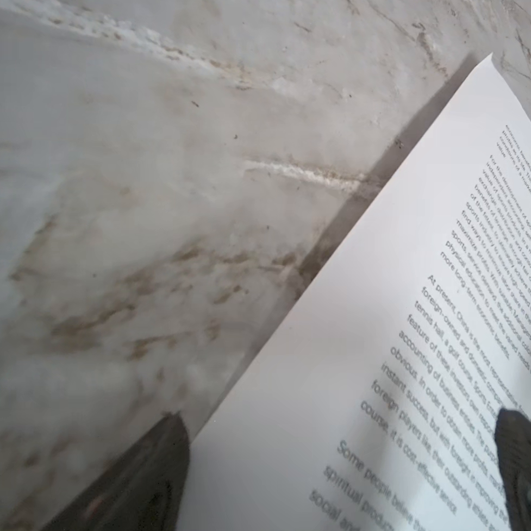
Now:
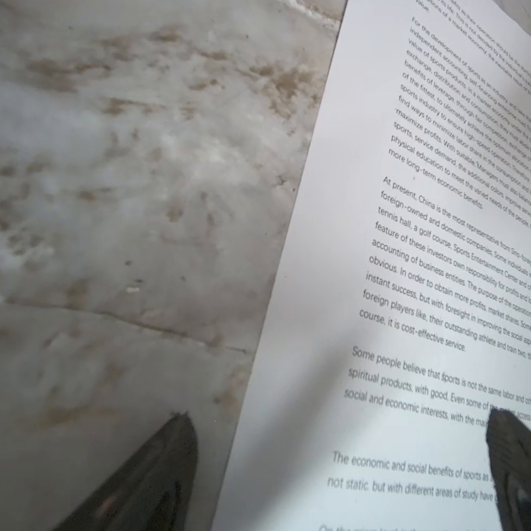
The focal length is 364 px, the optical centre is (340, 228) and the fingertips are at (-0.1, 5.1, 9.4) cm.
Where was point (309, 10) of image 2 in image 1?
[327, 178]
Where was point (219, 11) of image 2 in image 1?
[239, 209]
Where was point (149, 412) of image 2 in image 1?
out of view
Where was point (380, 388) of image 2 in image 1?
out of view
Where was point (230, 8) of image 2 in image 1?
[249, 202]
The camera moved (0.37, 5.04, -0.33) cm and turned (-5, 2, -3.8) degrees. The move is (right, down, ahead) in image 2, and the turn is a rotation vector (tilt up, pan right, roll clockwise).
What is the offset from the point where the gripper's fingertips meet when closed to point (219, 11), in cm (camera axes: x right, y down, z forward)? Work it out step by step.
Same point in image 1: (239, 209)
Lens distortion: small
Corrected for the turn = (239, 209) rotated by (5, -2, 3.8) degrees = (227, 169)
Disparity in y = 169 - 11 = 158 px
Pixels from centre = 169 - 228 = -59 px
Depth = (focal length · move down - pixels from centre · move ahead) / disparity = (364 · 5.04 - (-59) · (-0.33)) / 158 = (1834.56 - 19.47) / 158 = 1815.09 / 158 = 11.5 cm
Right of the camera ≈ -3.8 cm
Down from the camera ≈ -6.4 cm
Offset = (right, down, depth) - fingertips = (-3.8, -6.4, 11.5) - (-0.1, 5.1, 9.4) = (-3.7, -11.5, 2.1) cm
Between the fingers? no
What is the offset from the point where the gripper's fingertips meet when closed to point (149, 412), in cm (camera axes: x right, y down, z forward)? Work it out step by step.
Same point in image 1: out of view, so can't triangulate
Depth ≈ 9.3 cm
Right of the camera ≈ -4.9 cm
Down from the camera ≈ 4.4 cm
Offset = (right, down, depth) - fingertips = (-4.9, 4.4, 9.3) - (-0.1, 5.1, 9.4) = (-4.8, -0.7, -0.1) cm
Between the fingers? maybe
